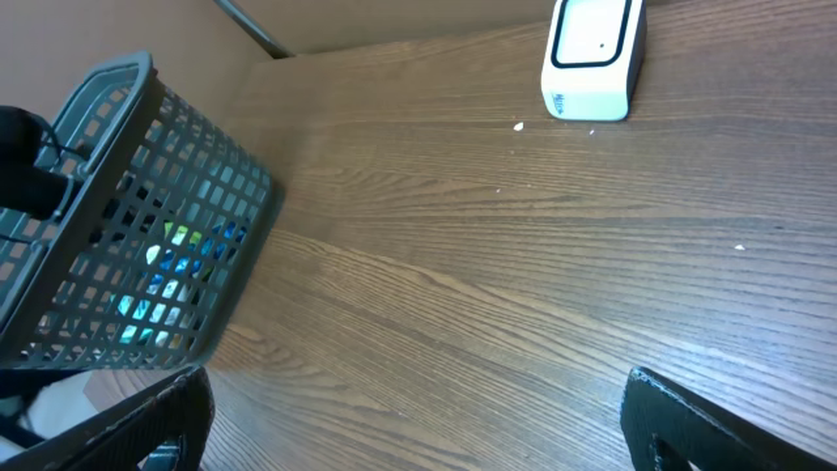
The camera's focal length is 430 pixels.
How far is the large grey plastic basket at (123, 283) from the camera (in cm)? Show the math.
Real size ≈ 36.0 cm
Edges: (57, 366), (203, 117)
Size in pixels = sqrt((203 - 57)^2 + (366 - 117)^2) = 289 px
Depth = focal length * real size / size in pixels = 430 * 36.0 / 289 = 53.6 cm
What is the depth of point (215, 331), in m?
0.673
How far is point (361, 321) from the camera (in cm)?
54.3
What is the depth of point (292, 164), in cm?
76.8
